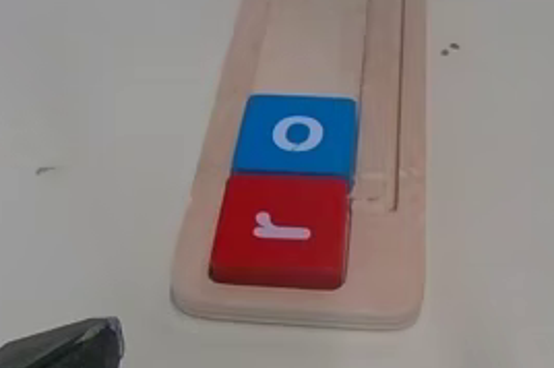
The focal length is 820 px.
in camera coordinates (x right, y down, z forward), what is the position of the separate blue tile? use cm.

[-1.0, -3.6, 21.8]

